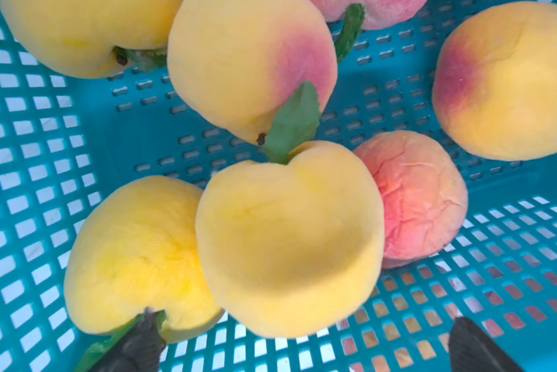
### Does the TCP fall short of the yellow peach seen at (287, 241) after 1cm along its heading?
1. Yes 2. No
1. Yes

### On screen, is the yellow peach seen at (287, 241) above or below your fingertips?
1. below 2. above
2. above

